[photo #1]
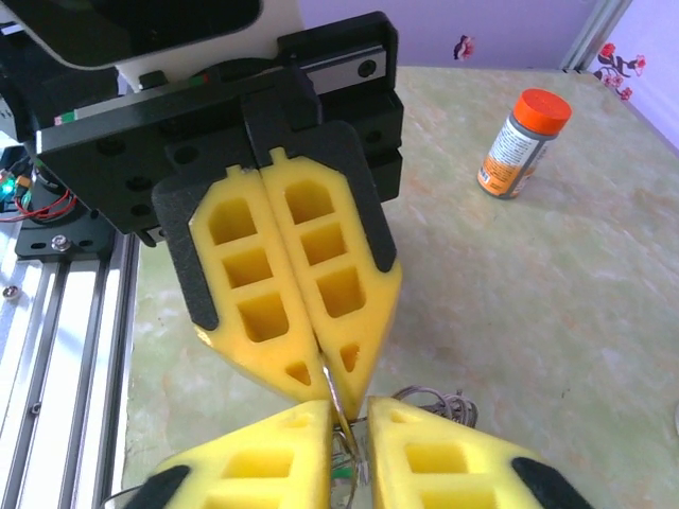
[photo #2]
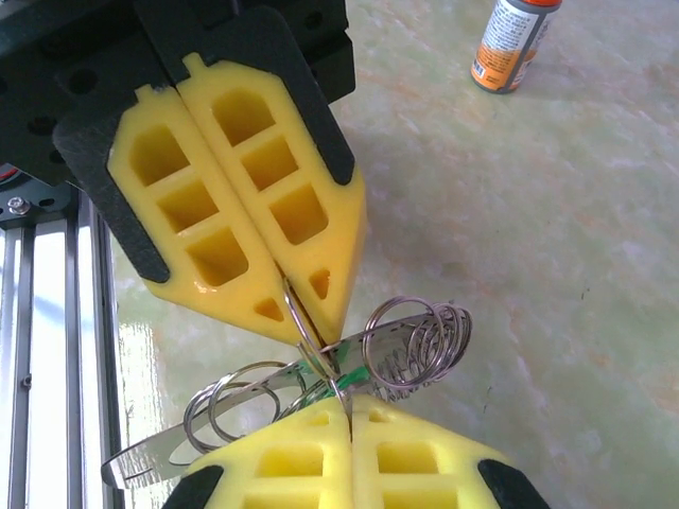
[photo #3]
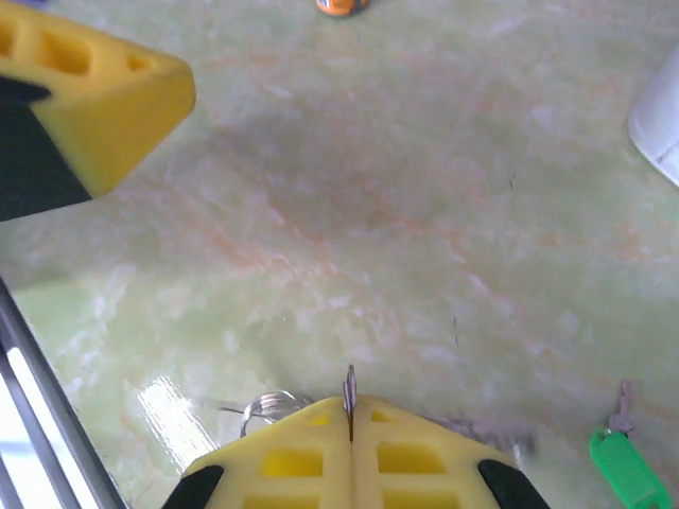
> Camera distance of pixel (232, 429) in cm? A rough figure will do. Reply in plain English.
26 cm from the camera.
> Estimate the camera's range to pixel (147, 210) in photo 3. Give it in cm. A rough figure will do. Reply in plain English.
33 cm from the camera.
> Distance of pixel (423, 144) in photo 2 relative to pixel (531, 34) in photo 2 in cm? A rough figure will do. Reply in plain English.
Around 13 cm, point to point.
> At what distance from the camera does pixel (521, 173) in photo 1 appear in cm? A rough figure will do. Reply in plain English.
It's about 44 cm away.
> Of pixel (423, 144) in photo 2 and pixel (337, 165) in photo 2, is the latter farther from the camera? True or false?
false
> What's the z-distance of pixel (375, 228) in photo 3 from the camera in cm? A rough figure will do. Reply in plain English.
30 cm.
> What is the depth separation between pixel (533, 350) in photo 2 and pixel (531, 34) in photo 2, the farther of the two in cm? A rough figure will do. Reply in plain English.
Roughly 7 cm farther from the camera.
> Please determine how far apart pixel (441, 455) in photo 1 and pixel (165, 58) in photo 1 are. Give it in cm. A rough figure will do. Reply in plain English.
Approximately 11 cm.
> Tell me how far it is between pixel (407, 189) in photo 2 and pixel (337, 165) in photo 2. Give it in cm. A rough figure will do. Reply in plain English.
My estimate is 27 cm.
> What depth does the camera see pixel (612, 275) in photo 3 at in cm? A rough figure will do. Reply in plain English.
Estimated at 26 cm.
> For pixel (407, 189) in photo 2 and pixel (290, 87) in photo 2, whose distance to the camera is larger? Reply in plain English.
Farther: pixel (407, 189) in photo 2
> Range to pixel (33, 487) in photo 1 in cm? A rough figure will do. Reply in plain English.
I'd say 25 cm.
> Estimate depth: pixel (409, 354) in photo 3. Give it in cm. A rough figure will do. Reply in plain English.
Roughly 26 cm from the viewpoint.
